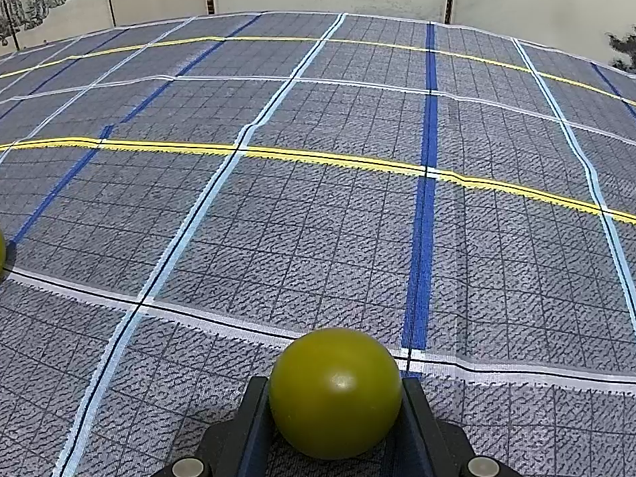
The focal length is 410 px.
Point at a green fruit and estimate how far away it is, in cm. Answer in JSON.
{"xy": [336, 385], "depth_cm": 9.6}
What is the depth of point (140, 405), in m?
0.126
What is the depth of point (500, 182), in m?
0.203
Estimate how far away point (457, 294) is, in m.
0.155
